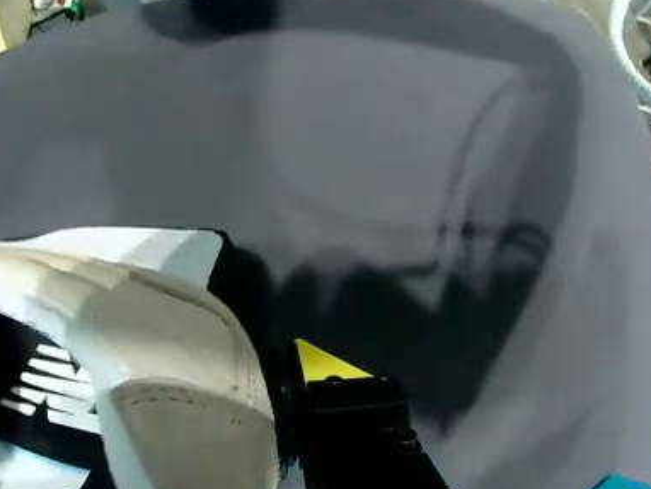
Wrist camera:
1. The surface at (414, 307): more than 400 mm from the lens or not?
nope
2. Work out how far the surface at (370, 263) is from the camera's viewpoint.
about 264 mm
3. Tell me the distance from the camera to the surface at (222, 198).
about 251 mm
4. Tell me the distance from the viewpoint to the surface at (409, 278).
about 268 mm
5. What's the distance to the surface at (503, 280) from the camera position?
about 284 mm
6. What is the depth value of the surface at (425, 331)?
about 265 mm
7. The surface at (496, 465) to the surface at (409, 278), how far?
about 208 mm
